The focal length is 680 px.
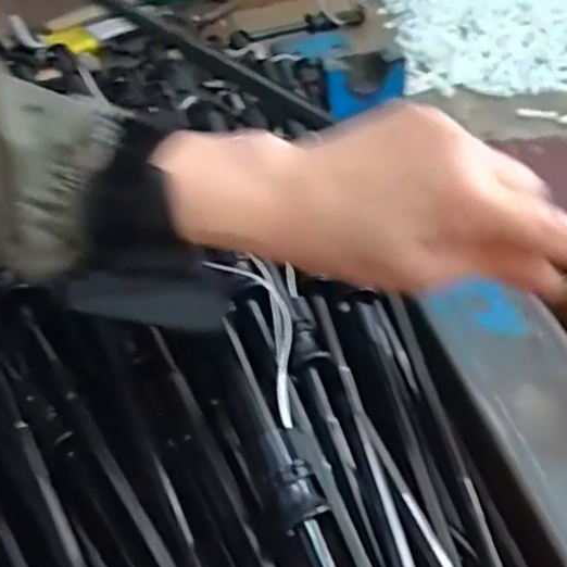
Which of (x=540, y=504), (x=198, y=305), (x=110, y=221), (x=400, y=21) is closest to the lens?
(x=110, y=221)

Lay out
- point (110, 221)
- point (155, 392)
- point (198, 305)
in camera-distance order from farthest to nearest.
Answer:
1. point (155, 392)
2. point (198, 305)
3. point (110, 221)

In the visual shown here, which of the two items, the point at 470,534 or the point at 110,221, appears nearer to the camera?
the point at 110,221

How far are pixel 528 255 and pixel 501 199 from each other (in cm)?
3.0

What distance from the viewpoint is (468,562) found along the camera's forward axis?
13.79 inches

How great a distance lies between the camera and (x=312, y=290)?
416 mm

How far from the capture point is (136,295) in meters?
0.302

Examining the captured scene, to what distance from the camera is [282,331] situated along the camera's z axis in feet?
1.201

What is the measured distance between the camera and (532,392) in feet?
1.273

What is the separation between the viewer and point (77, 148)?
0.269 meters

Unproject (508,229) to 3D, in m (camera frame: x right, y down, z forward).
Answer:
(0.089, -0.021, 0.262)

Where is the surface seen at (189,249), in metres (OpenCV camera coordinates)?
(-0.040, -0.015, 0.305)

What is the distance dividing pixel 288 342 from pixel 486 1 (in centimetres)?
65.2

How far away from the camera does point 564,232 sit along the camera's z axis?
0.870 ft

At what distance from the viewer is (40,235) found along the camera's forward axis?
0.276 metres

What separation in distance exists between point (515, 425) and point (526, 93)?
483mm

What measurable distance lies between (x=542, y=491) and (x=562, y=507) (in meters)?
0.012

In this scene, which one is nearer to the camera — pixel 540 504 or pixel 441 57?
pixel 540 504

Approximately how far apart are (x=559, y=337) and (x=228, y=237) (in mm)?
244

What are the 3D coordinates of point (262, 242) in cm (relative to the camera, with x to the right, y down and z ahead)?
(-0.8, -1.6, 27.6)

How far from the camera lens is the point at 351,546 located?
0.326m

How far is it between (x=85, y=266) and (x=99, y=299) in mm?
15

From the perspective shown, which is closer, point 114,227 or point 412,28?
point 114,227
